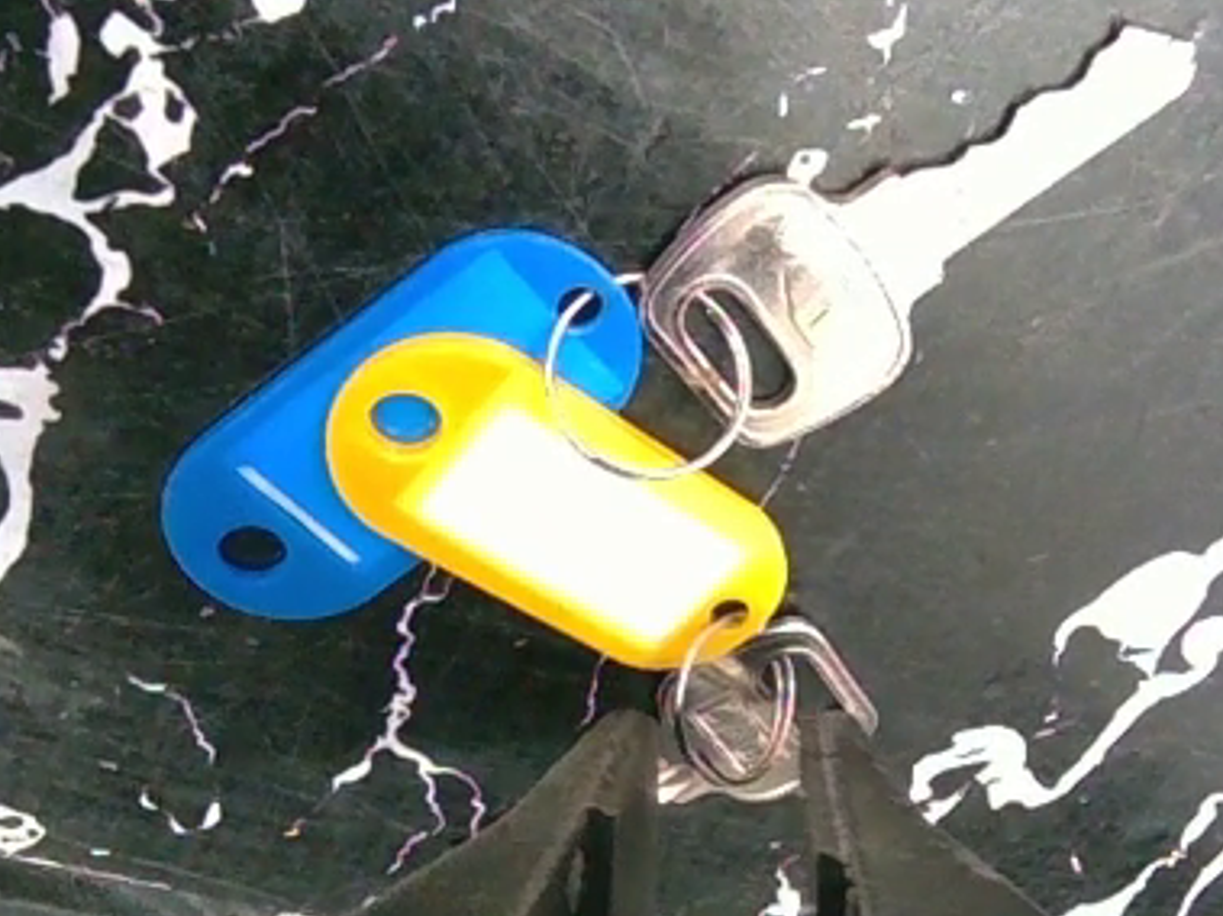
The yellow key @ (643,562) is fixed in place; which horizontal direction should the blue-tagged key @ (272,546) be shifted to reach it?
right
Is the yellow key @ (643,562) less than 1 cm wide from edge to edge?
No
